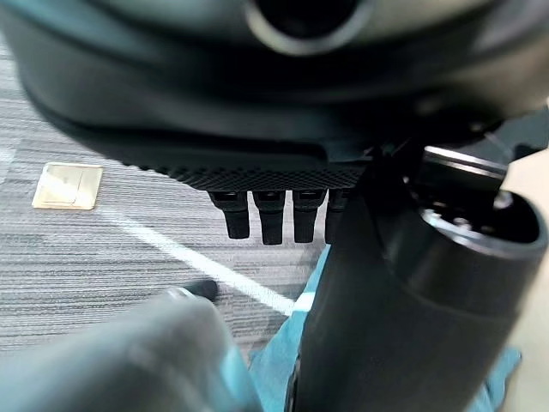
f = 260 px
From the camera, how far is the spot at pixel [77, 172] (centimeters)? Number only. 57.5
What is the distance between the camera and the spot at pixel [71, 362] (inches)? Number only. 5.5
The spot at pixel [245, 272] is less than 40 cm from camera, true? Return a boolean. false
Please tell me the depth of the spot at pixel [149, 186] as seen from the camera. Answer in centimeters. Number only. 59.8
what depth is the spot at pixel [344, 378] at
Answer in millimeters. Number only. 68
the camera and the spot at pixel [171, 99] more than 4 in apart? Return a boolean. false
